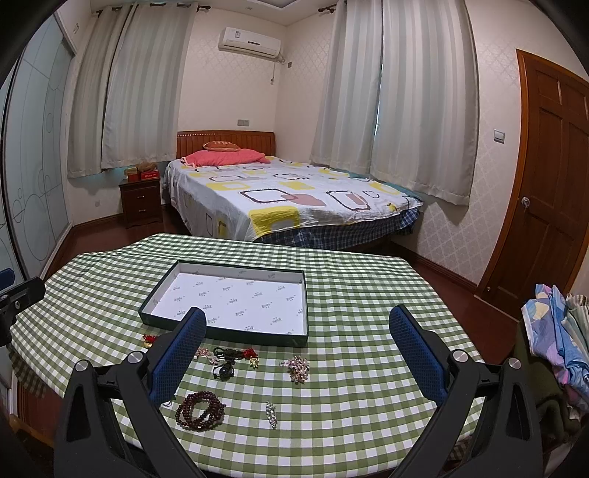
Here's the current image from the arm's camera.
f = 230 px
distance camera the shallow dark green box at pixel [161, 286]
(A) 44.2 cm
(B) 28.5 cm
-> (A)
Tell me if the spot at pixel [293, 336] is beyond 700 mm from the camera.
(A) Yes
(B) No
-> (B)
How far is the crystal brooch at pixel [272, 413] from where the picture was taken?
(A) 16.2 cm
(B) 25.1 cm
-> (B)
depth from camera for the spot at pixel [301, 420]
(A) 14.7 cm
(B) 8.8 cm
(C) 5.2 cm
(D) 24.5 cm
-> (D)
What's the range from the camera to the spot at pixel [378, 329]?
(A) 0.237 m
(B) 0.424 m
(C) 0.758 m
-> (B)
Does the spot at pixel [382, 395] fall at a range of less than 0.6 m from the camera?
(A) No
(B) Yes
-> (B)
